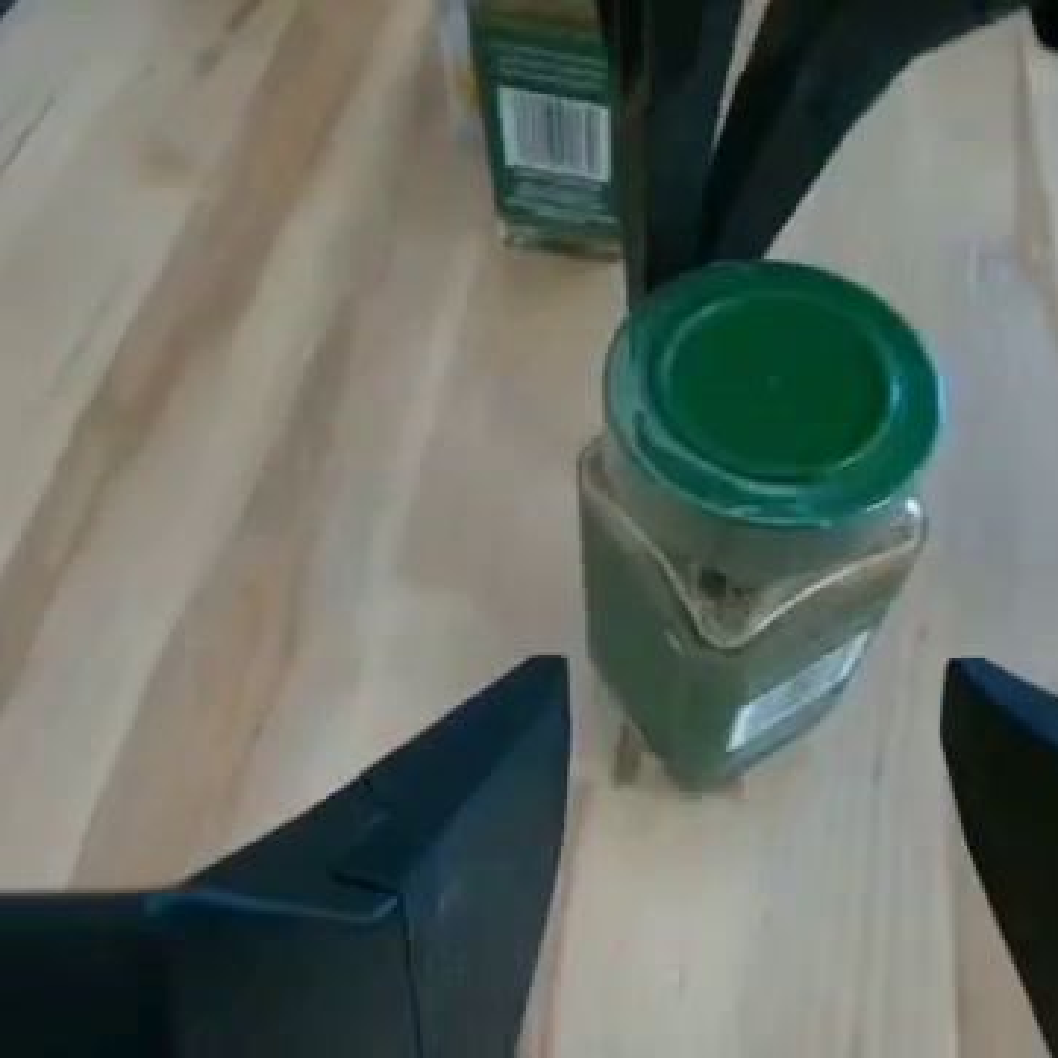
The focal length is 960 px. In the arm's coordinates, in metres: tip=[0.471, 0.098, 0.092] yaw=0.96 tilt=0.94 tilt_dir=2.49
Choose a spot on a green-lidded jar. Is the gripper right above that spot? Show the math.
Green-lidded jar: at (765, 530)
Going straight down, the gripper lands at: (700, 894)
Offset right in the image: about 0.000 m
Offset up in the image: about 0.019 m
Image right, in the arm's axes = (cos(yaw), sin(yaw)) = (cos(0.96), sin(0.96)) = (0.574, 0.819)
Image up, in the arm's axes = (-sin(yaw), cos(yaw)) = (-0.819, 0.574)
Move = offset right * image right + offset up * image up = 0.000 * (0.574, 0.819) + 0.019 * (-0.819, 0.574) = (-0.016, 0.011) m
Goal = tip + move = (0.471, 0.098) + (-0.016, 0.011) = (0.455, 0.109) m
Length of the move = sqrt((-0.016)^2 + 0.011^2) = 0.019 m
Lined up (within 0.02 m)? 0.019 < 0.02, so yes
